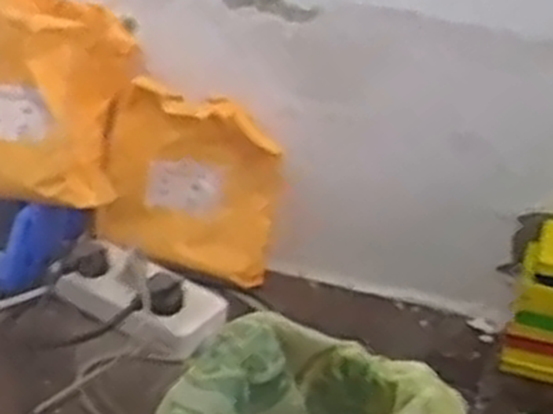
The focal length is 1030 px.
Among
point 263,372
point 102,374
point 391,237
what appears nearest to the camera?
point 263,372

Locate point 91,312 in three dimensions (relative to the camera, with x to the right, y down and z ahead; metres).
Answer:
(-0.165, 0.094, 0.904)

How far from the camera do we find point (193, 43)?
0.969 metres

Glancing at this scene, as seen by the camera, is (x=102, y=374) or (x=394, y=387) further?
(x=102, y=374)

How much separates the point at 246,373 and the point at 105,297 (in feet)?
0.809

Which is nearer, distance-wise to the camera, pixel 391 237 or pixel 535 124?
pixel 535 124

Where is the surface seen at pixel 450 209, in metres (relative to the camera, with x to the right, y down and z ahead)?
(0.154, 0.004, 0.944)

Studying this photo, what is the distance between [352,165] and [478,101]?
0.127 m

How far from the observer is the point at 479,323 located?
0.970 m

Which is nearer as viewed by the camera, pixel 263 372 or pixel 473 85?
pixel 263 372

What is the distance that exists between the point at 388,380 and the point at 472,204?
0.275 metres

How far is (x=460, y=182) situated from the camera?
3.048ft

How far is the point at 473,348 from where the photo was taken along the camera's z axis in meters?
0.935

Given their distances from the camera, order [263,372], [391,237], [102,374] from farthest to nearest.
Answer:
[391,237]
[102,374]
[263,372]

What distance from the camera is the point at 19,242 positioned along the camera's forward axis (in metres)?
0.917

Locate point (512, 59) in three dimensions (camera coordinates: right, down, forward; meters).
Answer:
(0.185, -0.115, 0.855)

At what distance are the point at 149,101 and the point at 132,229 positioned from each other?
0.401 ft

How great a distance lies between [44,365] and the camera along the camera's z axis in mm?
836

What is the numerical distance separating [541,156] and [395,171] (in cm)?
12.5

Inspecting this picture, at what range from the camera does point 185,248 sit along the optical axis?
0.974 m

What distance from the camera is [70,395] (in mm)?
799

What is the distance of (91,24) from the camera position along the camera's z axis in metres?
0.959

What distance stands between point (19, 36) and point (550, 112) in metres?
0.451
